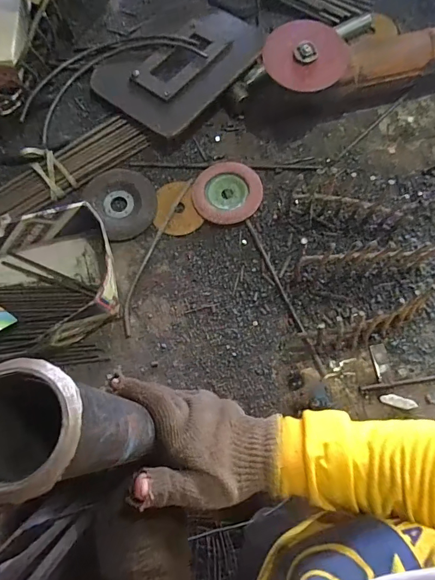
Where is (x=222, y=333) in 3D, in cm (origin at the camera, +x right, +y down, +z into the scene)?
(0.6, 5.2, 47.5)

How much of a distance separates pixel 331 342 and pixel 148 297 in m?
0.23

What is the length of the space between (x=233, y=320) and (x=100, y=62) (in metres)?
0.43

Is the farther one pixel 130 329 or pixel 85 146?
pixel 85 146

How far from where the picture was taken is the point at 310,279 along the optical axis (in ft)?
1.59

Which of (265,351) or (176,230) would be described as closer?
(265,351)

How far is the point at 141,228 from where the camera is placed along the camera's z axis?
0.52 metres

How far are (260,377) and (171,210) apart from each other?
0.24 meters

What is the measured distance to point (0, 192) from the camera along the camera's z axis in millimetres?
524

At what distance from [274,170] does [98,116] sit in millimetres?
257

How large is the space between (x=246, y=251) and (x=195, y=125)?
0.651 feet

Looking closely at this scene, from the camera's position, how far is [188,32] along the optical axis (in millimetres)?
572

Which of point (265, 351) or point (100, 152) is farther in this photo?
point (100, 152)

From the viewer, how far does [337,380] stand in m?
0.45

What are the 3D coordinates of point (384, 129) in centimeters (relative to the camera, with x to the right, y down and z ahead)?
(22.9, -22.1, 54.8)

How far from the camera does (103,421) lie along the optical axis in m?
0.21

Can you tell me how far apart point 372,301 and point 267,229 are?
156 millimetres

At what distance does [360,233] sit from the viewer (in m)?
0.50

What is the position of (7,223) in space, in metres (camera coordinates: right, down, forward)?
(-0.236, -0.075, 0.449)

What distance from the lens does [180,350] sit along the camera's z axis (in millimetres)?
471

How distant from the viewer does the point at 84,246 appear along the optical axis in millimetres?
501
